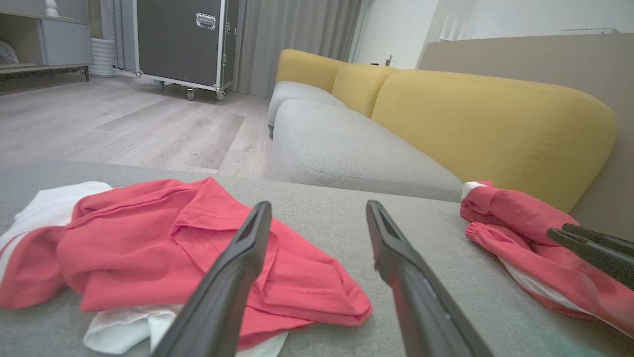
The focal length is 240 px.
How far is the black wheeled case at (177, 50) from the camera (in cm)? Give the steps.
True span ≈ 71.1 cm
Edge pixels: (138, 50), (224, 50)
Span in the image = 224 - 138 = 86 px
Distance = focal length * true span / span in the image = 240 * 71.1 / 86 = 198.4 cm
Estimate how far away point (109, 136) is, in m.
1.219
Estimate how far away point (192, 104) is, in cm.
214.0
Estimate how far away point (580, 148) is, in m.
0.615
